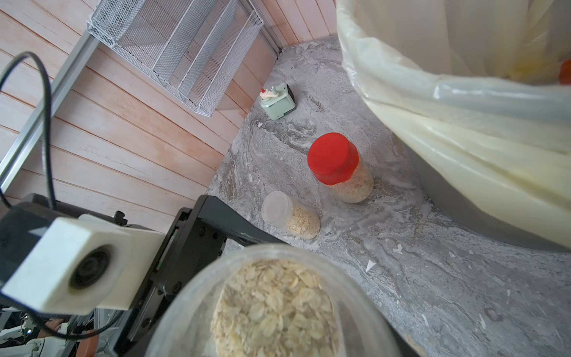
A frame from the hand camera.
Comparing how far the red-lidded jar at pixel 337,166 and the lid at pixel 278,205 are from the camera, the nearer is the red-lidded jar.
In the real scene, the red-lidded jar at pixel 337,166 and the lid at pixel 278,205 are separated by 112 millimetres, point to point.
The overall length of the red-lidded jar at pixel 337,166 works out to 130 millimetres.
